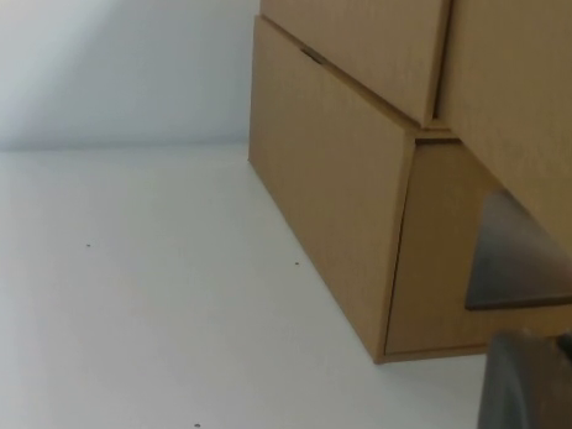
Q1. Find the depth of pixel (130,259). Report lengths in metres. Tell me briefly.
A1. 0.541 m.

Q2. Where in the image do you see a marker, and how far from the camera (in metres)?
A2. I don't see any marker in this image.

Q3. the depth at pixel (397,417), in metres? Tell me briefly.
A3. About 0.393 m.

